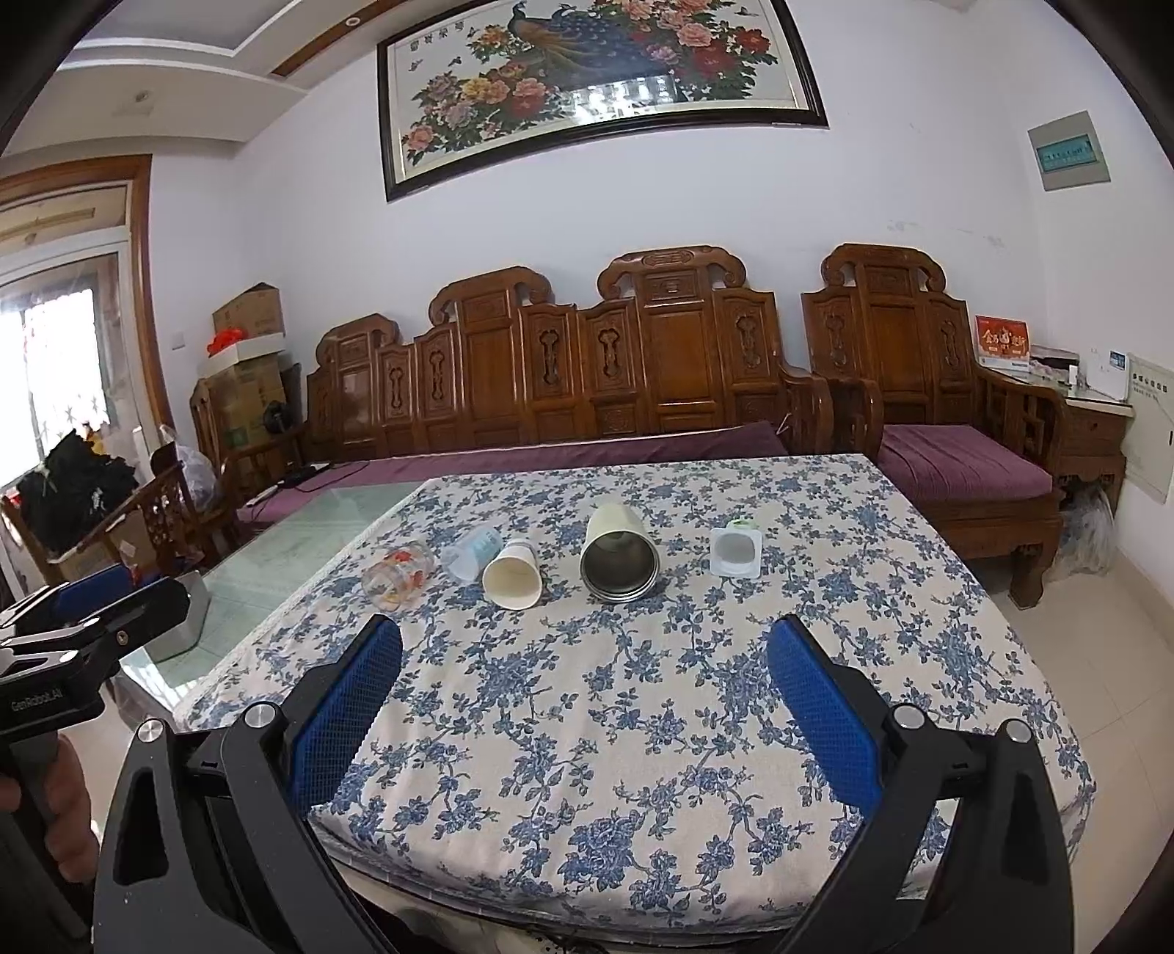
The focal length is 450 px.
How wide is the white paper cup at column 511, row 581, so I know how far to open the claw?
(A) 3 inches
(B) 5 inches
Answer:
(A)
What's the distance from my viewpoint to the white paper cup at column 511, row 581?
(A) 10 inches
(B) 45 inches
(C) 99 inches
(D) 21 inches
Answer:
(D)
